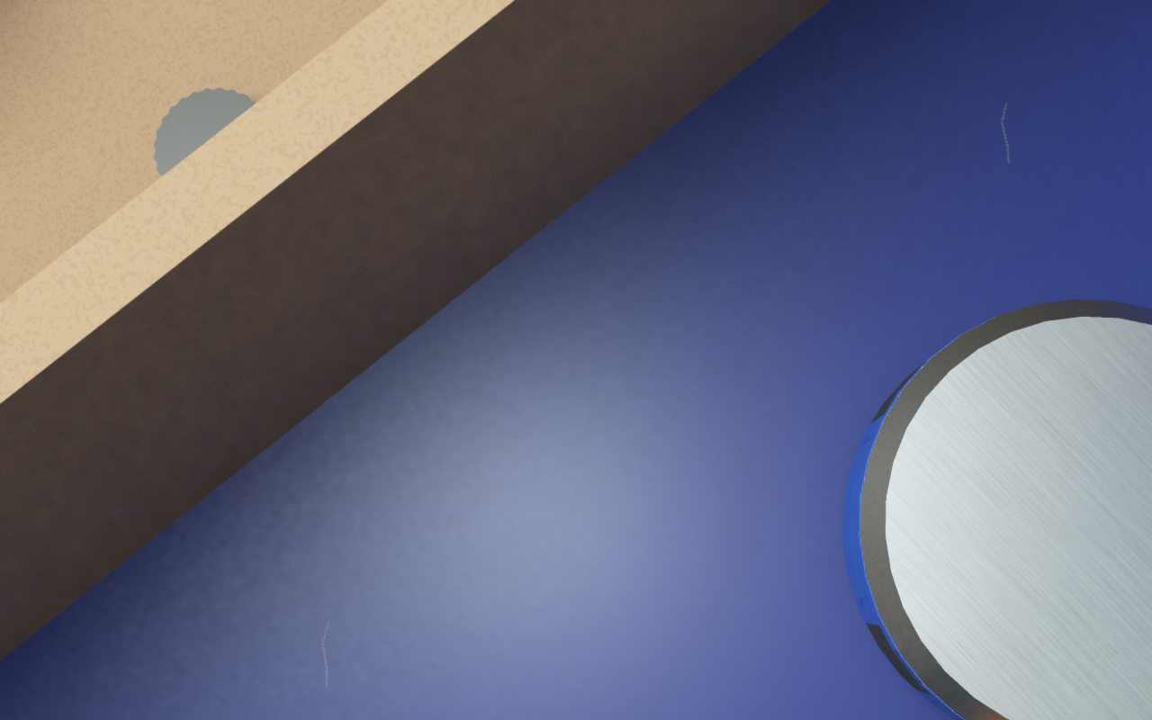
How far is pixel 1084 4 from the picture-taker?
12.90 inches

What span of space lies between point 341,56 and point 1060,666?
0.545 ft

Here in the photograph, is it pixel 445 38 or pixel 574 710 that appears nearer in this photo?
pixel 445 38

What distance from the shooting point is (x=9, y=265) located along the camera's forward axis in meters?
0.328

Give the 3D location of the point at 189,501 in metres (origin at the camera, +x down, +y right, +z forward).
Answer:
(0.029, -0.080, 0.316)

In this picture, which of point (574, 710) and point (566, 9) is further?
point (574, 710)

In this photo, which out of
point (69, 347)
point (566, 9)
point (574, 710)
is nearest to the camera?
point (69, 347)

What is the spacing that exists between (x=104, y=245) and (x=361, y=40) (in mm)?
44

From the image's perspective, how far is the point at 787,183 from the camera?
325 millimetres

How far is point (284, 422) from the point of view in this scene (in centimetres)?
31.5

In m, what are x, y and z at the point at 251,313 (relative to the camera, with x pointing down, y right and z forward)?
(-0.007, -0.051, 0.243)

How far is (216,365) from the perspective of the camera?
253 millimetres

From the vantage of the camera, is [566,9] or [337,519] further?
[337,519]

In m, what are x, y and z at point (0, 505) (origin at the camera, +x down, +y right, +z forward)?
(0.023, -0.089, 0.238)

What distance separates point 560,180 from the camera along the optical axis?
0.303 metres

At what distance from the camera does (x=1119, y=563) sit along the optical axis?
27.7cm

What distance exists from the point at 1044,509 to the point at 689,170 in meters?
0.103

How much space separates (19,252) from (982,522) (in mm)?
206

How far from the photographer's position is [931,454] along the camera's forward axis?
0.922 ft

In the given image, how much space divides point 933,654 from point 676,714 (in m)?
0.059

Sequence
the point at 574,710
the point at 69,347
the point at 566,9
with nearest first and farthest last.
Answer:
the point at 69,347
the point at 566,9
the point at 574,710

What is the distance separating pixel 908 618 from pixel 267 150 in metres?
0.144

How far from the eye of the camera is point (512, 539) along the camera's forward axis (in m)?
0.318
